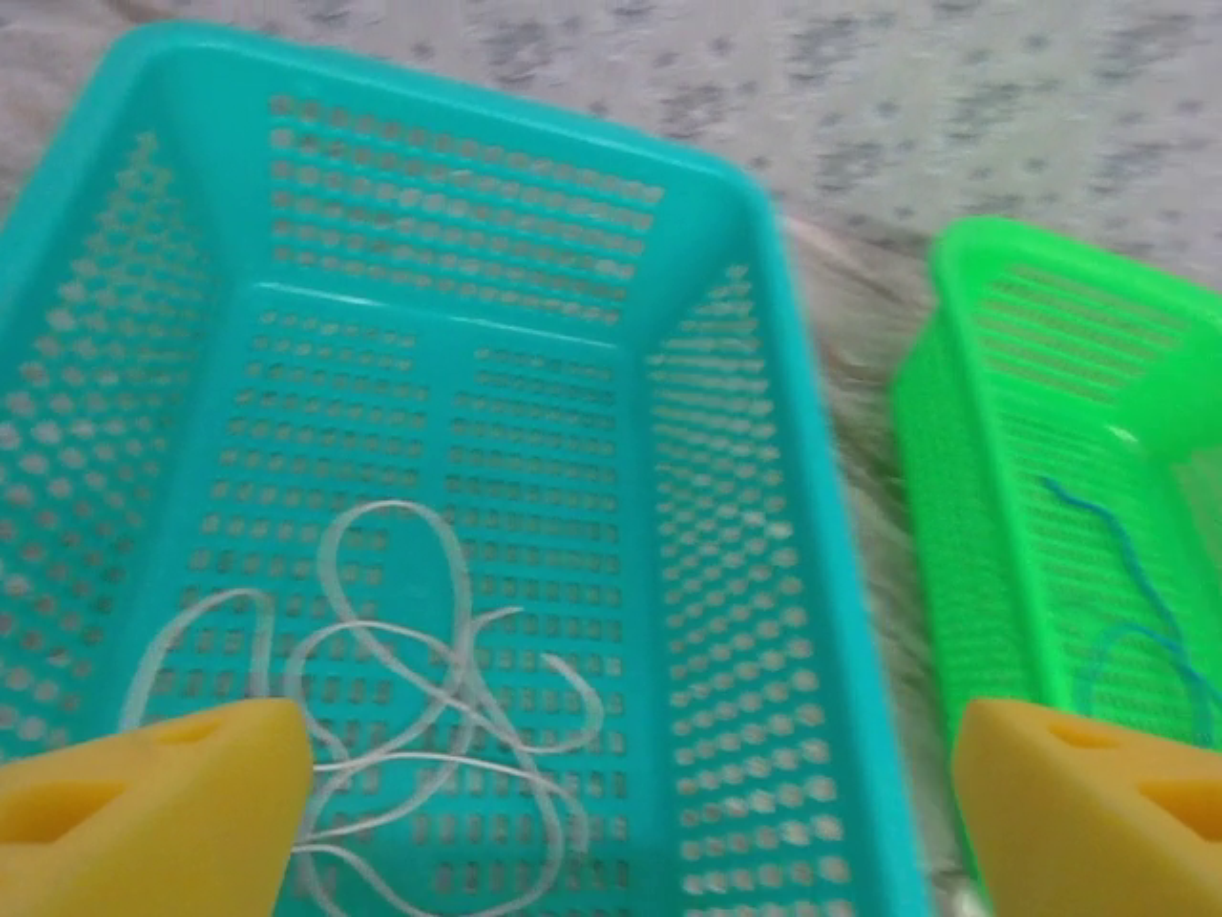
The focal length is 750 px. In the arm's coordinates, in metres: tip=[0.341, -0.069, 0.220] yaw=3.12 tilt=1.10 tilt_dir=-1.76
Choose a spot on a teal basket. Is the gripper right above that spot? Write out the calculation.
Teal basket: at (764, 402)
Where the gripper would land: (441, 895)
Error right in the picture ≈ 0.089 m
Error up in the picture ≈ 0.161 m
Picture right, in the arm's axes = (cos(yaw), sin(yaw)) = (cos(3.12), sin(3.12)) = (-1.000, 0.022)
Picture up, in the arm's axes = (-sin(yaw), cos(yaw)) = (-0.022, -1.000)
Move = error right × picture right + error up × picture up = 0.089 × (-1.000, 0.022) + 0.161 × (-0.022, -1.000) = (-0.093, -0.159) m
New position = tip + move = (0.341, -0.069) + (-0.093, -0.159) = (0.248, -0.228) m
Distance to move = √((-0.093)² + (-0.159)²) = 0.184 m
Lined up (within 0.02 m)? 0.184 ≥ 0.02, so no
